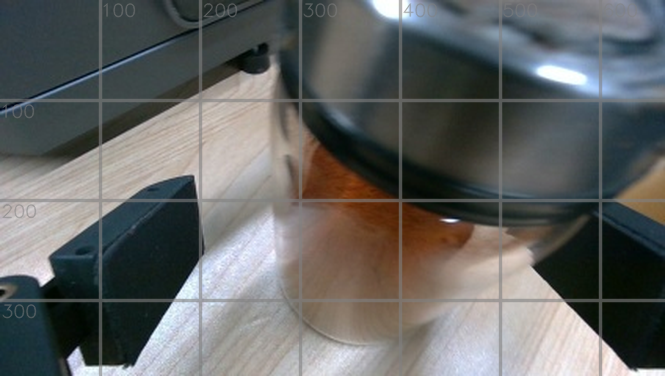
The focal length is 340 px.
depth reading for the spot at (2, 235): 5.5 inches
